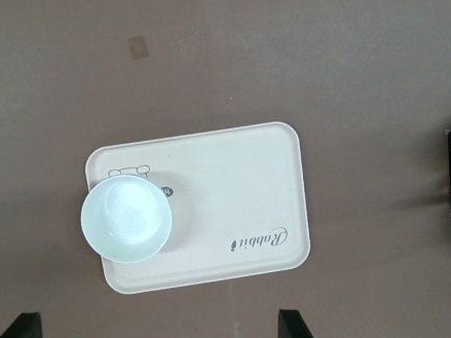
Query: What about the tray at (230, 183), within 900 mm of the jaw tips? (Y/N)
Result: Y
